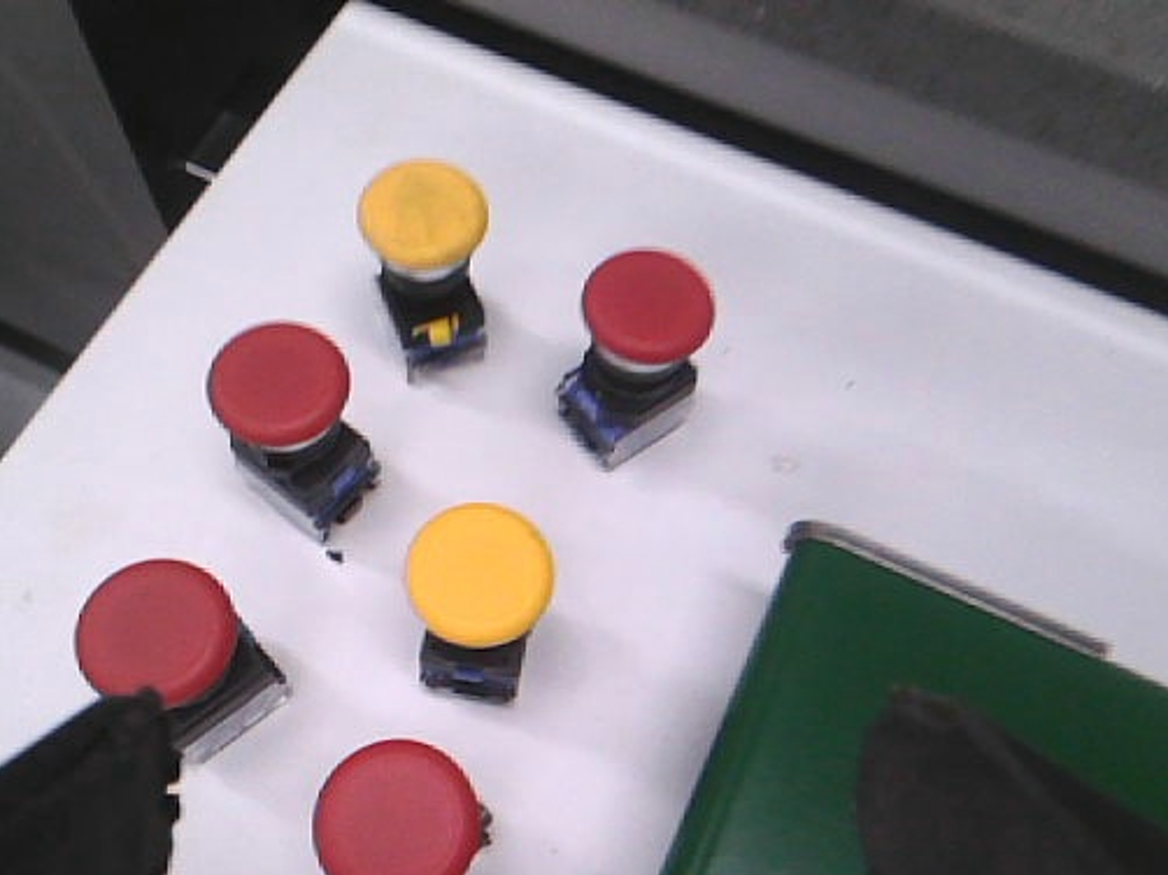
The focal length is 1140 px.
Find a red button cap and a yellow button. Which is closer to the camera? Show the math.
Red button cap: pixel (399, 831), depth ≈ 26.2 cm
Yellow button: pixel (478, 559), depth ≈ 28.9 cm
Comparison: 26.2 < 28.9
Closer to the camera: red button cap
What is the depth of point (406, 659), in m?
0.35
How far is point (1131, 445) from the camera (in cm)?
39.1
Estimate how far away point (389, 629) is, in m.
0.36
